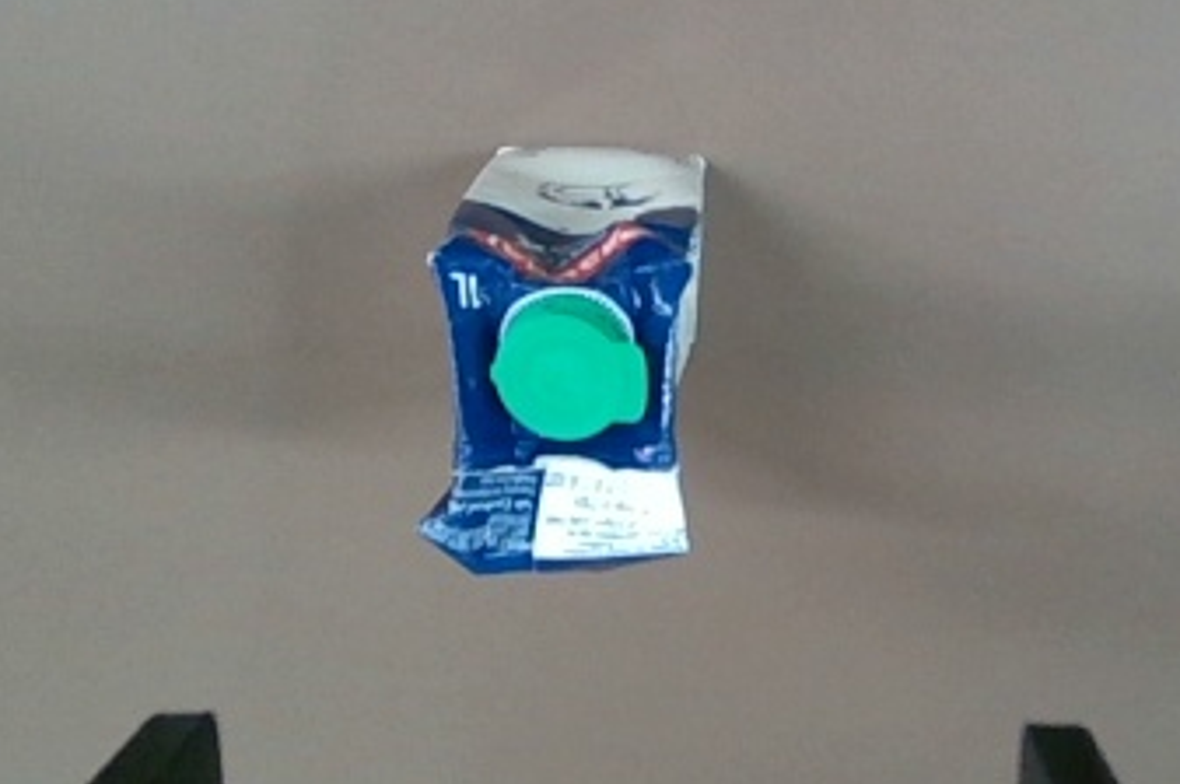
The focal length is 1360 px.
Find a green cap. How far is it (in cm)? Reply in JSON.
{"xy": [568, 372], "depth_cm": 31.5}
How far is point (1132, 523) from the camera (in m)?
0.51
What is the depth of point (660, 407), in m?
0.33
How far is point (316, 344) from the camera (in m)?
0.49
